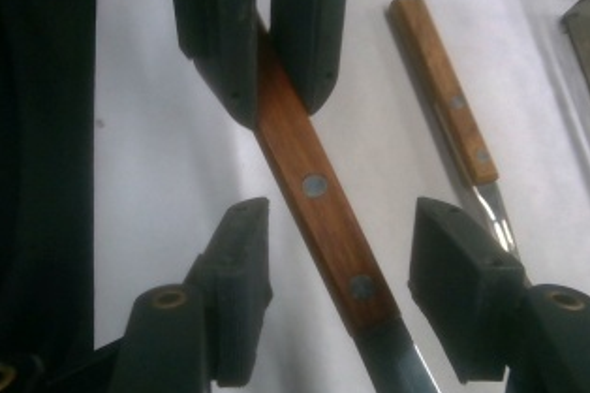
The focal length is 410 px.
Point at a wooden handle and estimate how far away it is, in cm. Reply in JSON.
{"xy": [410, 17], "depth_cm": 19.0}
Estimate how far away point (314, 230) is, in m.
0.099
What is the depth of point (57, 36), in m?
0.153
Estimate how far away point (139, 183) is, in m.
0.142
